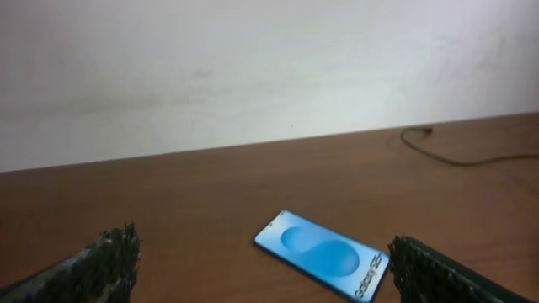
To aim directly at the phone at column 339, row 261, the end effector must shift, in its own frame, down.
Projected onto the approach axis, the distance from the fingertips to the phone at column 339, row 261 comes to 16.5 centimeters.
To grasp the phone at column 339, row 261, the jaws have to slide right.
